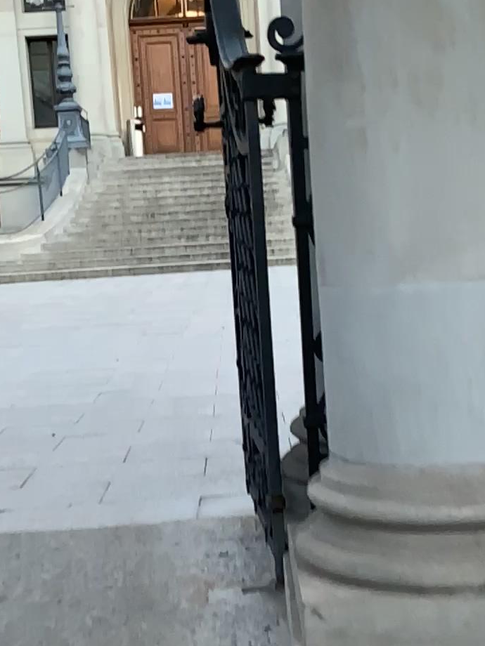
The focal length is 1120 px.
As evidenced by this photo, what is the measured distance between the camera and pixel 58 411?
4.55 metres

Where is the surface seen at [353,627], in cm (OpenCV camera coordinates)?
(17, 48, 173)

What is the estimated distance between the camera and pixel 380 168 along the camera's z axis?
68.4 inches

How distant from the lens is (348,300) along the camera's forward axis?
5.92 feet

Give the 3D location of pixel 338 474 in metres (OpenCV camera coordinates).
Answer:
(0.16, 0.25, 1.87)

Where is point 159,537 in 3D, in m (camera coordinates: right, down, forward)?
(-0.22, 0.56, 2.88)

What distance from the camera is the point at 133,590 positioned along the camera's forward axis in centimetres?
238

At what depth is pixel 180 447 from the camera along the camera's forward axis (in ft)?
12.9

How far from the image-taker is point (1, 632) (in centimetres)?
216

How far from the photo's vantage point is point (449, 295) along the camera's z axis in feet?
5.72

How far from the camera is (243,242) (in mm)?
2295

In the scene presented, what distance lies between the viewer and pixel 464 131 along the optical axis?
1730 millimetres
